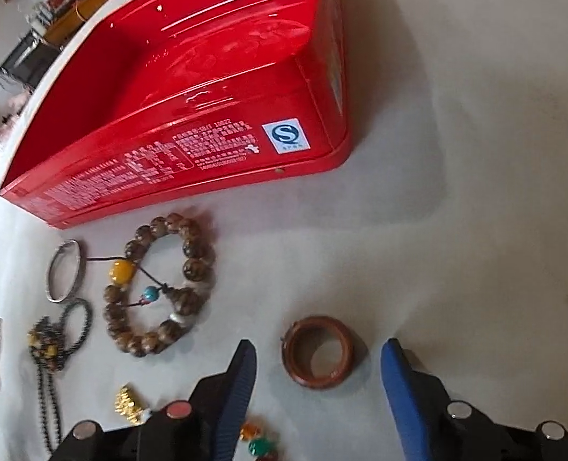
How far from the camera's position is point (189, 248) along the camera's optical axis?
15.7 cm

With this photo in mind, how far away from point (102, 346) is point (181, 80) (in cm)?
20.9

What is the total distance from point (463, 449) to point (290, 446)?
0.081 m

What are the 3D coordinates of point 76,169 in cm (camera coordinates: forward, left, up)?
(15.5, 11.6, 3.7)

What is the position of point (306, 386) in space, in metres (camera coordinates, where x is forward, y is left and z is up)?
(0.115, -0.008, -0.059)

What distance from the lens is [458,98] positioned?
15.0 centimetres

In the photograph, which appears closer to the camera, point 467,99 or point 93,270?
point 467,99

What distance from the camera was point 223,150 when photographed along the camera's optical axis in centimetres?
14.5

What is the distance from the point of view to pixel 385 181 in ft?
0.473

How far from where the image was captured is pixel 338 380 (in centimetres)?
11.2

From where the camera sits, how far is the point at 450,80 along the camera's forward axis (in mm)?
158

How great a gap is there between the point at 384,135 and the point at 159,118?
0.345 ft

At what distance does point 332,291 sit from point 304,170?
60 millimetres

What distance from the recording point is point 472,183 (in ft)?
0.424

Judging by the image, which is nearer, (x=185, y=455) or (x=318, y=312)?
(x=185, y=455)

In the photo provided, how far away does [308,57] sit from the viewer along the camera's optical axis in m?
0.103

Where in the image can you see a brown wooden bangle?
(321, 354)

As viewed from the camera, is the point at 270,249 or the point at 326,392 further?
the point at 270,249
